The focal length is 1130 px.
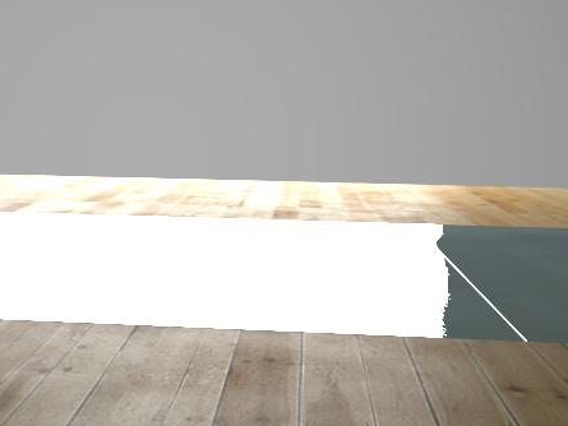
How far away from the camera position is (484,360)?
223cm

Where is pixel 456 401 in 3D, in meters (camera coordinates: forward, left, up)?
(1.92, -0.27, -0.30)

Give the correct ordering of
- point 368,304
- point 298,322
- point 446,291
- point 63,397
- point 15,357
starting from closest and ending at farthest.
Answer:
point 63,397 → point 15,357 → point 298,322 → point 368,304 → point 446,291

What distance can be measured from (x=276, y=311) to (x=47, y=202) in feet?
9.82

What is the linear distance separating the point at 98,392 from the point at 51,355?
0.29m

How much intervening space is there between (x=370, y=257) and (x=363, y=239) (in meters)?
0.50

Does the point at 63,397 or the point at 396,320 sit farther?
the point at 396,320

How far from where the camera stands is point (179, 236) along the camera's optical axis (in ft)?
13.5

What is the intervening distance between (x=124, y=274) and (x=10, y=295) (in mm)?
458

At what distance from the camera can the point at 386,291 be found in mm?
3017

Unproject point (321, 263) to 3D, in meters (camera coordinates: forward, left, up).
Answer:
(3.52, -0.11, -0.15)

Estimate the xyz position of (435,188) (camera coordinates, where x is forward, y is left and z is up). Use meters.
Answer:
(7.15, -0.92, 0.16)

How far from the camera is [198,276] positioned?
3174 millimetres

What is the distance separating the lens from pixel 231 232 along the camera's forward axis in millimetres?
4300

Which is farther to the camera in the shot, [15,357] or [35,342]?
[35,342]

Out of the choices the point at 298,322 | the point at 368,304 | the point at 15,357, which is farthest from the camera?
the point at 368,304

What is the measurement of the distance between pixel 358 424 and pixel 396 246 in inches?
89.8

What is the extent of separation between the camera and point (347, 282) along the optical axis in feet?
10.3

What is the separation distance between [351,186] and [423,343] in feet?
15.5

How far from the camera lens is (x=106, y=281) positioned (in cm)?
303

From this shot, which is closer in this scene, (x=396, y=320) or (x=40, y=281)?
(x=396, y=320)

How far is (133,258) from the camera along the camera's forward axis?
3497 millimetres

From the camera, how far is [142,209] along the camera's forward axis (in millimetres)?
5151
